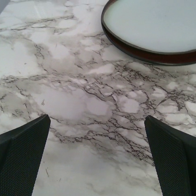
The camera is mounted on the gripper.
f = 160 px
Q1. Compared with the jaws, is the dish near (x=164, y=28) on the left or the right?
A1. Right!

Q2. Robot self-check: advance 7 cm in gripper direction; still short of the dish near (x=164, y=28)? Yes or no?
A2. yes

